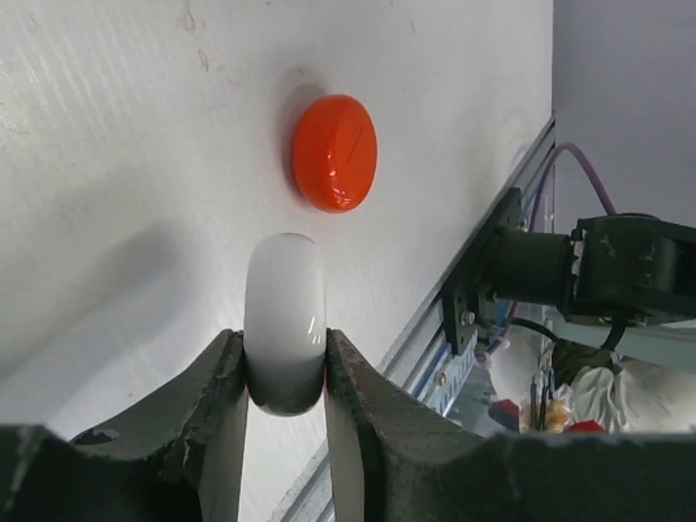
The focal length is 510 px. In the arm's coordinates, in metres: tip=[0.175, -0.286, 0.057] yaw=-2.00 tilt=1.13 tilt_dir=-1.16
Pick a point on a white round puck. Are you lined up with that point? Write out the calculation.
White round puck: pixel (285, 311)
Spot straight below the gripper: (184, 319)
Error right in the image ≈ -0.024 m (as if seen from straight overhead; perspective puts the point's pixel right of the landing spot)
Error up in the image ≈ 0.013 m
Image right, in the arm's axes = (cos(yaw), sin(yaw)) = (cos(-2.00), sin(-2.00)) = (-0.416, -0.909)
Image up, in the arm's axes = (-sin(yaw), cos(yaw)) = (0.909, -0.416)
Move = error right * image right + error up * image up = -0.024 * (-0.416, -0.909) + 0.013 * (0.909, -0.416) = (0.022, 0.016) m
Target = tip + move = (0.175, -0.286) + (0.022, 0.016) = (0.197, -0.270) m
Distance to move = sqrt(0.022^2 + 0.016^2) = 0.027 m
Lined up (within 0.02 m)? 0.027 >= 0.02, so no
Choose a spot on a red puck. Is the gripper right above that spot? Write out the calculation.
Red puck: pixel (333, 152)
Spot straight below the gripper: (184, 319)
Error right in the image ≈ 0.060 m
Error up in the image ≈ 0.059 m
Image right, in the arm's axes = (cos(yaw), sin(yaw)) = (cos(-2.00), sin(-2.00)) = (-0.416, -0.909)
Image up, in the arm's axes = (-sin(yaw), cos(yaw)) = (0.909, -0.416)
Move = error right * image right + error up * image up = 0.060 * (-0.416, -0.909) + 0.059 * (0.909, -0.416) = (0.029, -0.079) m
Target = tip + move = (0.175, -0.286) + (0.029, -0.079) = (0.204, -0.365) m
Distance to move = sqrt(0.029^2 + (-0.079)^2) = 0.084 m
Lined up (within 0.02 m)? 0.084 >= 0.02, so no
